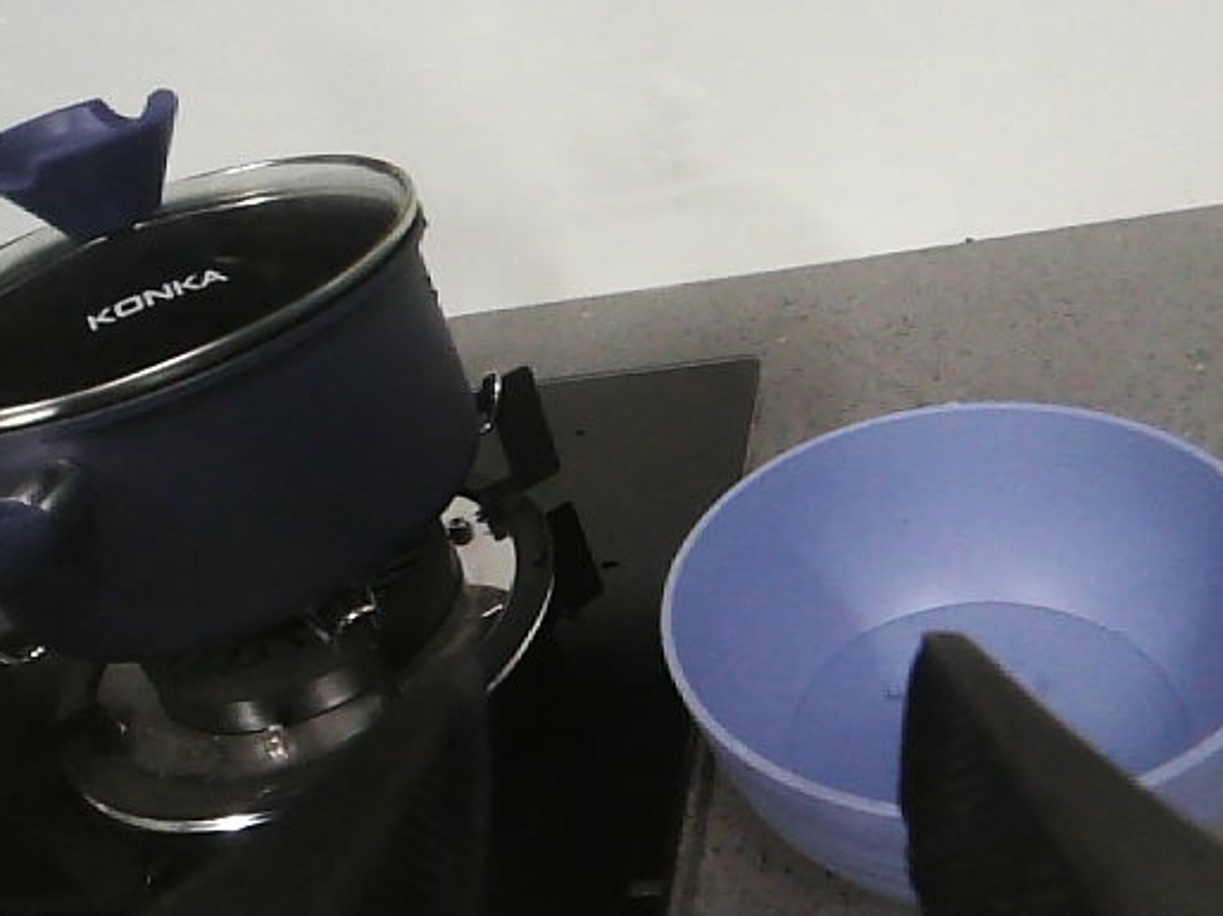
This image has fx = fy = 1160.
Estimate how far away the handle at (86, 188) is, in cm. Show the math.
True size ≈ 3.8 cm
Opposite edges: (60, 111), (101, 233)
Apparent size = √((101 - 60)² + (233 - 111)²) = 129 px
Depth = focal length · true size / apparent size = 1160 · 3.8 / 129 = 34.2 cm
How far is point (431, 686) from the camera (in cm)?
10.3
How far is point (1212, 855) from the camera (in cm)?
7.6
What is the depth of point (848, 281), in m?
0.60
